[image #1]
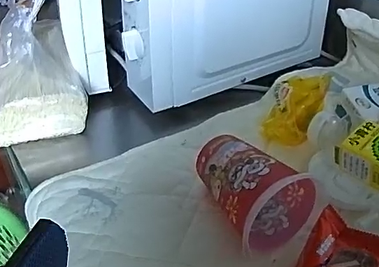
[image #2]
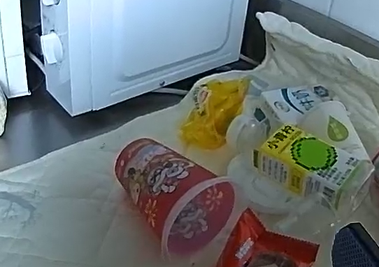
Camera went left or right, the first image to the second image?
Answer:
right
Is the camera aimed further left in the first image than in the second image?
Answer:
yes
